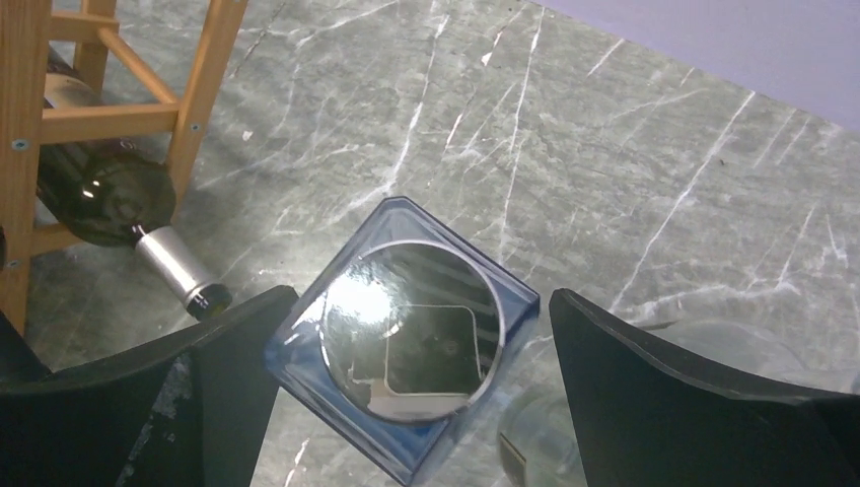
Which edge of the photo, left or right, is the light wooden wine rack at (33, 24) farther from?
right

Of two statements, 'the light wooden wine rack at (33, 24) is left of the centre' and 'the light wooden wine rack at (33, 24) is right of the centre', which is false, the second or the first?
the second

